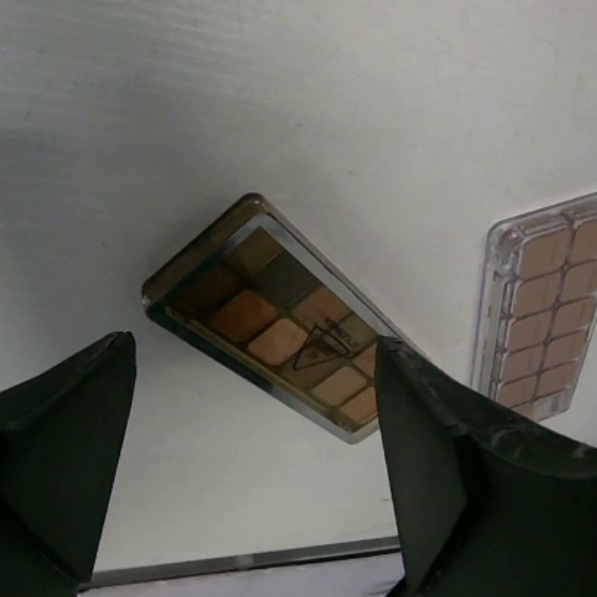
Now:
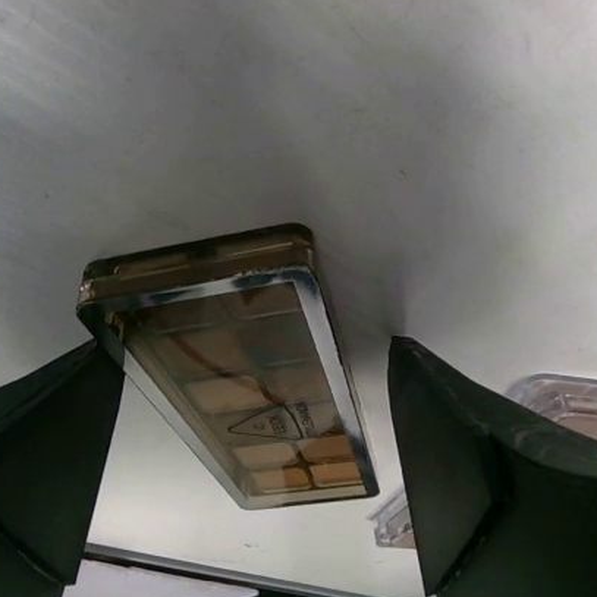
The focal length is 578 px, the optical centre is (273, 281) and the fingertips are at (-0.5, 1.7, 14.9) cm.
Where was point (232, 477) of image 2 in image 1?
[331, 419]
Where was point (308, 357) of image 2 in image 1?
[313, 284]
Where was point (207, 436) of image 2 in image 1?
[289, 387]
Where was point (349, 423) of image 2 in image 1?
[379, 327]
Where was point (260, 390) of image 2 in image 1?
[299, 327]
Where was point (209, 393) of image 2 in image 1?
[266, 347]
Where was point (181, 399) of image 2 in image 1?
[250, 361]
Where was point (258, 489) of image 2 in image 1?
[355, 422]
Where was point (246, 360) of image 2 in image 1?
[274, 307]
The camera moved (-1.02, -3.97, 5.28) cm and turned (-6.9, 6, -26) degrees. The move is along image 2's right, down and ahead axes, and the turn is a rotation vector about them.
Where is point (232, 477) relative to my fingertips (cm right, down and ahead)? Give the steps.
In image 1: (331, 419)
Lens distortion: small
Without the rotation = (331, 419) rotated by (6.9, -6, 26) degrees = (222, 347)
Parallax in y = 347 − 477 = -130 px
Pixels from centre = 347 − 281 = 66 px
Depth = (focal length × move down − pixels from centre × move ahead) / parallax = (578 × (-3.97) − 66 × 5.28) / (-130) = (-2294.66 − 348.48) / (-130) = -2643.14 / (-130) = 20.3 cm
Right of the camera = (x − centre x) × depth / focal length = (232 − 273) × 20.3 / 578 = -1.4 cm
Down from the camera = (y − centre y) × depth / focal length = (477 − 281) × 20.3 / 578 = 6.9 cm
Offset = (right, down, depth) − fingertips = (-1.4, 6.9, 20.3) − (-0.5, 1.7, 14.9) = (-0.9, 5.2, 5.4) cm
Between the fingers? no
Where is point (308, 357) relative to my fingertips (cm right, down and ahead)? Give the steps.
In image 1: (313, 284)
Lens distortion: small
Without the rotation = (313, 284) rotated by (6.9, -6, 26) degrees = (265, 220)
Parallax in y = 220 − 357 = -137 px
Pixels from centre = 220 − 281 = -61 px
Depth = (focal length × move down − pixels from centre × move ahead) / parallax = (578 × (-3.97) − (-61) × 5.28) / (-137) = (-2294.66 − (-322.08)) / (-137) = -1972.58 / (-137) = 14.4 cm
Right of the camera = (x − centre x) × depth / focal length = (308 − 273) × 14.4 / 578 = 0.9 cm
Down from the camera = (y − centre y) × depth / focal length = (357 − 281) × 14.4 / 578 = 1.9 cm
Offset = (right, down, depth) − fingertips = (0.9, 1.9, 14.4) − (-0.5, 1.7, 14.9) = (1.4, 0.2, -0.5) cm
Between the fingers? yes
